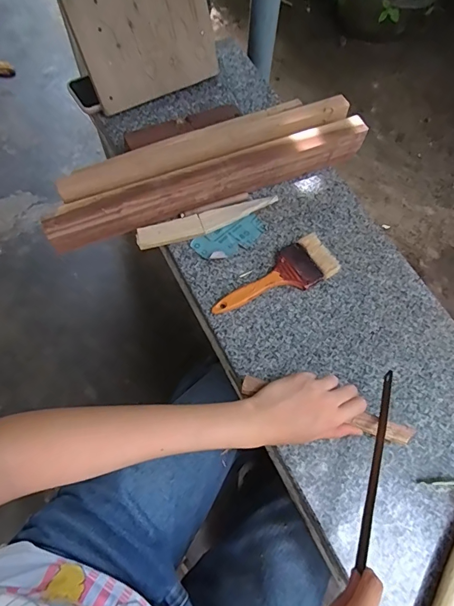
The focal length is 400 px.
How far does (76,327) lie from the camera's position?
112.9cm

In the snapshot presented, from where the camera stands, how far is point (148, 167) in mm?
553

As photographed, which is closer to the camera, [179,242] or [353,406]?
[353,406]

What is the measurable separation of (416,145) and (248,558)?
208.6cm

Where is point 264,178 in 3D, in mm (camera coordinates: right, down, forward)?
(56, -186, 593)

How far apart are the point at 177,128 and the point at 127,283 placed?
628mm

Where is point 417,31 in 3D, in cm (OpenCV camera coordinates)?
(105.6, -150.5, 220.0)

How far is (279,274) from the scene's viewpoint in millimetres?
539

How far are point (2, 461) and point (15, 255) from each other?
3.457 ft

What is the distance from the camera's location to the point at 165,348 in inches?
41.77

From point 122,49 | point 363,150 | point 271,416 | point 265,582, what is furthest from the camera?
point 363,150

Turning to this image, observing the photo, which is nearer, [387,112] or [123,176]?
[123,176]

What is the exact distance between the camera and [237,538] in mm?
524

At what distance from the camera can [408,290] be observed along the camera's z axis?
556 millimetres

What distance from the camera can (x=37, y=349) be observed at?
3.637 ft

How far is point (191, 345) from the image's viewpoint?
3.444 ft

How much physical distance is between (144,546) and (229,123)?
57.7 cm

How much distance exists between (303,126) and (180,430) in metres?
0.467

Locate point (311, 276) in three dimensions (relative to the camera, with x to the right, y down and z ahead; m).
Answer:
(0.116, -0.036, 0.542)

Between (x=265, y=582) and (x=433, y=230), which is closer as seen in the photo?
(x=265, y=582)

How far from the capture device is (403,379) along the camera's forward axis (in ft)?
1.654

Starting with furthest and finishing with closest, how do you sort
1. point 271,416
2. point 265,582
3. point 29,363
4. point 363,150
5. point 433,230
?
1. point 363,150
2. point 433,230
3. point 29,363
4. point 265,582
5. point 271,416

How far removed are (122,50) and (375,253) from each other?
48.9cm
